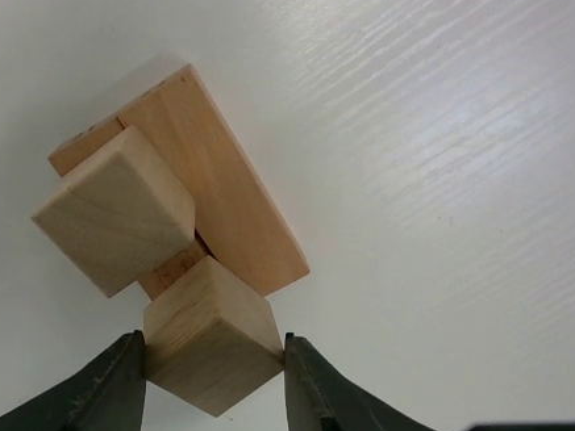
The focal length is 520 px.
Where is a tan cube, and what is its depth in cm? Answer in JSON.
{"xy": [213, 344], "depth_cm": 13.5}
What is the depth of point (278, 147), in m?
0.16
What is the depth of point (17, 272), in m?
0.18
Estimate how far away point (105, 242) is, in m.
0.13
